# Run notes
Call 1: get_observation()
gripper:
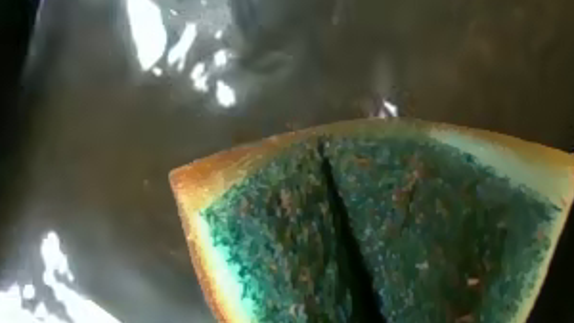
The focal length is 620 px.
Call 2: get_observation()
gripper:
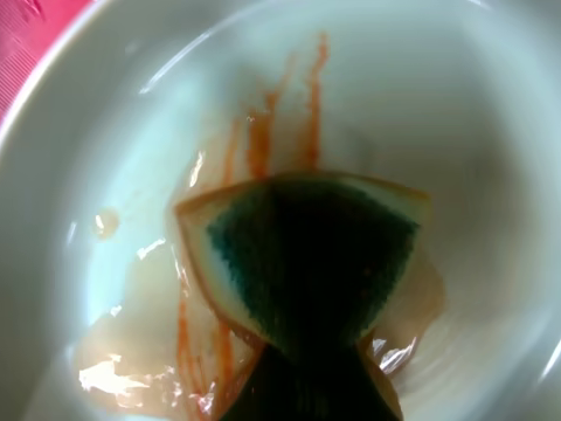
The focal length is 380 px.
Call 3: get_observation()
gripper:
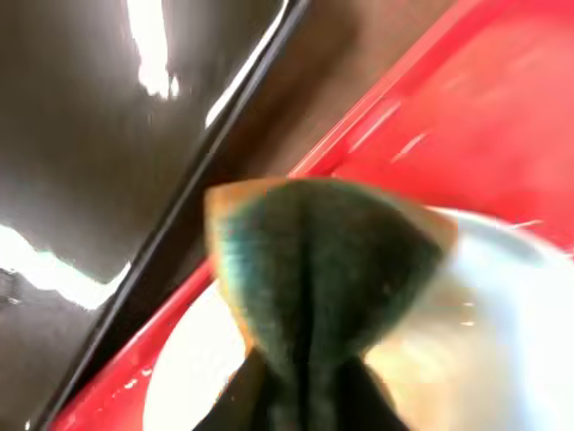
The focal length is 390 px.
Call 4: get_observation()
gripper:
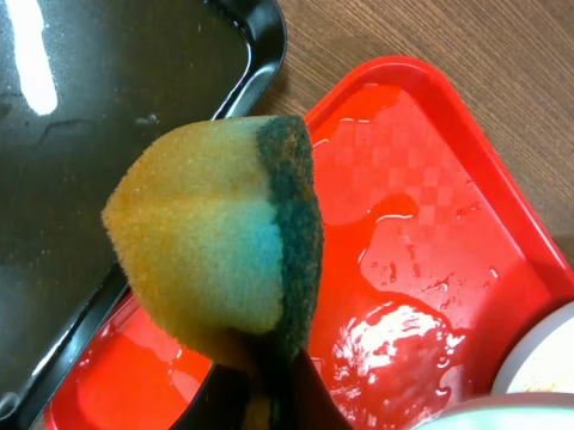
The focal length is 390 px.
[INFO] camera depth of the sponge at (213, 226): 7.1 centimetres.
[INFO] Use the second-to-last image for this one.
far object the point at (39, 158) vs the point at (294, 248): The point at (39, 158).
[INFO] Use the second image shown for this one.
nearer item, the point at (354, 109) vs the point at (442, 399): The point at (354, 109).
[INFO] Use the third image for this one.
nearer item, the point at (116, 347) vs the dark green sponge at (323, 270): The dark green sponge at (323, 270).
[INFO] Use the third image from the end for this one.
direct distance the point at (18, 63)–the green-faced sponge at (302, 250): 6.9 centimetres.
